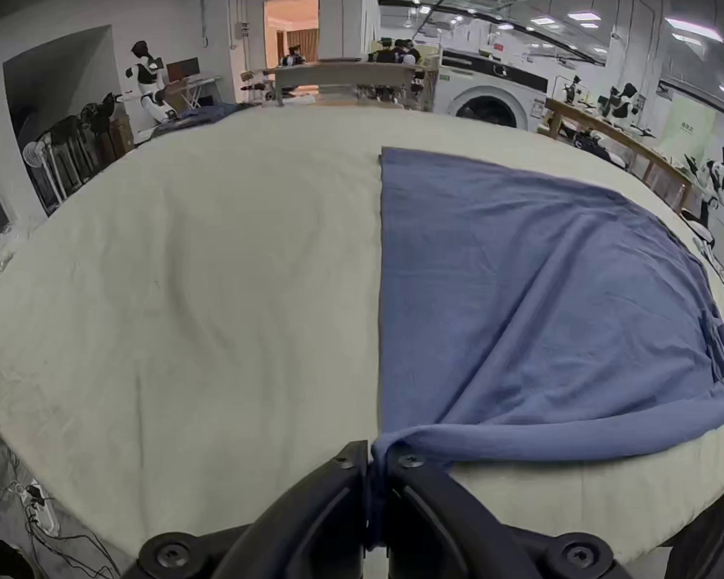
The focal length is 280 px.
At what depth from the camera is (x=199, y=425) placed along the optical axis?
5.13 inches

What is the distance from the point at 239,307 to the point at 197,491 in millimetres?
126

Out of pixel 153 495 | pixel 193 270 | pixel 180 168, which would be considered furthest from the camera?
pixel 180 168

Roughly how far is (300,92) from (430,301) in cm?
390.8

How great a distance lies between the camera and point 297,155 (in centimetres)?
41.5

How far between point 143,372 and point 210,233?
0.15 metres

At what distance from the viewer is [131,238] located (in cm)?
25.8

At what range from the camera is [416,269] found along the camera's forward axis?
0.23 metres

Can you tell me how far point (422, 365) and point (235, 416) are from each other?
0.12 meters

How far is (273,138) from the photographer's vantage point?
1.664 feet

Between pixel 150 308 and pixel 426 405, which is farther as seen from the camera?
pixel 150 308

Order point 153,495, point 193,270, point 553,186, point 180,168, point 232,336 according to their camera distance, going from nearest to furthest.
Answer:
point 153,495 → point 232,336 → point 193,270 → point 553,186 → point 180,168

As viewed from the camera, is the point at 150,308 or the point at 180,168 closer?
the point at 150,308

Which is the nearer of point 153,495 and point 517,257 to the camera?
point 153,495

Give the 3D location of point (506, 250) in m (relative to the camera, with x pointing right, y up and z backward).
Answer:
(0.144, 0.042, -0.254)

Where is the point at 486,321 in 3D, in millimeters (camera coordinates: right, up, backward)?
(93, -22, -193)

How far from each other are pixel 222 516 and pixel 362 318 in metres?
0.15

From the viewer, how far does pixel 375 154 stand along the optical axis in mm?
423

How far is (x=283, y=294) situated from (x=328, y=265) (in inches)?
1.76

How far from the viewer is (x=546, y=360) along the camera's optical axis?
6.63 inches

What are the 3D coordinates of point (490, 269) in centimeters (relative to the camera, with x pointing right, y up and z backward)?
(11.5, 2.0, -23.5)

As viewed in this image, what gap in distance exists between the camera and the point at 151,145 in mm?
614

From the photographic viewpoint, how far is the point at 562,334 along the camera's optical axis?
18.6cm
